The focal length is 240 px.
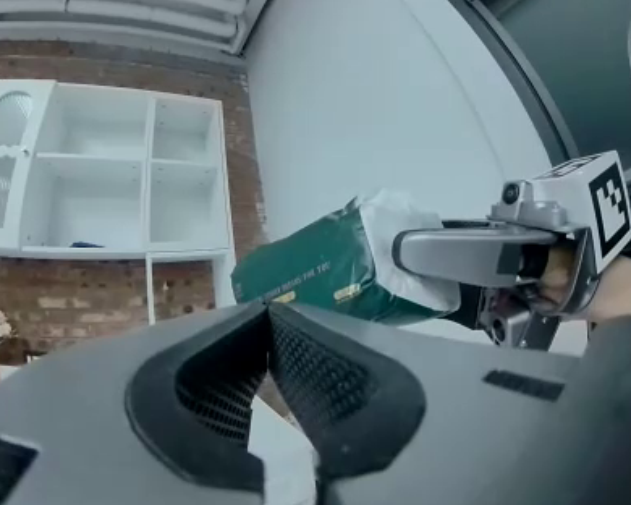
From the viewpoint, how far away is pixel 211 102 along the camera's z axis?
82.4 centimetres

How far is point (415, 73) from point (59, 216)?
131.0 centimetres

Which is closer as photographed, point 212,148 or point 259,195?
point 212,148

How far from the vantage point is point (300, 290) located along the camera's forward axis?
183 millimetres

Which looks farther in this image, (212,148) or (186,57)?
(186,57)

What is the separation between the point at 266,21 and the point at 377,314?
1684 millimetres

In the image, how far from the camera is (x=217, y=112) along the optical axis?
33.43 inches

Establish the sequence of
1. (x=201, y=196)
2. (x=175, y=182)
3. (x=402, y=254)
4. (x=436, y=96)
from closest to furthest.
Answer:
(x=402, y=254)
(x=436, y=96)
(x=175, y=182)
(x=201, y=196)

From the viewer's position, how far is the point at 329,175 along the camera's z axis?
86.3 cm

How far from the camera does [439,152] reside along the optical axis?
0.54m

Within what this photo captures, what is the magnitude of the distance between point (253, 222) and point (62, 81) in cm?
129.9

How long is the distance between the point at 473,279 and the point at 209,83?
159.0 centimetres

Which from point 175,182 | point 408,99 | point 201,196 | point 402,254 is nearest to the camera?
point 402,254

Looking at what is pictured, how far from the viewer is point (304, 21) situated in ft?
2.61

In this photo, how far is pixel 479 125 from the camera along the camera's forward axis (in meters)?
0.45

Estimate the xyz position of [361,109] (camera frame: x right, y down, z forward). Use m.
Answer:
(0.164, -0.445, 0.696)

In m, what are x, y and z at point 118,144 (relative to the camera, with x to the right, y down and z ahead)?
(-0.849, -0.431, 0.771)

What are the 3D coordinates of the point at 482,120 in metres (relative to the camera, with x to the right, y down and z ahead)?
(0.369, -0.252, 0.434)

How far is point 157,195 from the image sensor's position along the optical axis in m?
0.87

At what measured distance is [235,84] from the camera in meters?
1.24

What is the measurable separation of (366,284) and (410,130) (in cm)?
58.6

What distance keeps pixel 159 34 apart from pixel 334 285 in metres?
1.62

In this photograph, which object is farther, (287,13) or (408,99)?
(287,13)
